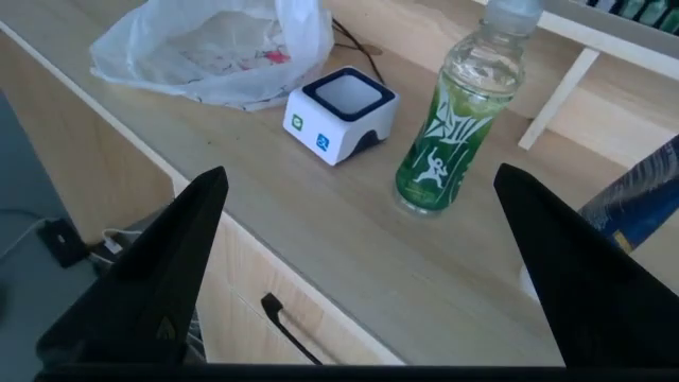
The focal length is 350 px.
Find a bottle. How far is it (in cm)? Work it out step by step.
Pixel: (480, 83)
Edges: (437, 82), (494, 116)
Size in the image = √((494 - 437)² + (116 - 82)²) = 66 px
Physical size ≈ 5.7 cm
Distance = focal length · physical size / size in the image = 350 · 5.7 / 66 = 30.2 cm
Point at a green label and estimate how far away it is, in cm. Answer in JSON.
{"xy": [463, 110], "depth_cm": 29.5}
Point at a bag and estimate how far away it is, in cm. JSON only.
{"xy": [223, 52], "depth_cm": 59.1}
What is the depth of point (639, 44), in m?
0.406
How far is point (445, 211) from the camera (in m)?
0.412
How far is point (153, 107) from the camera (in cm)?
45.4
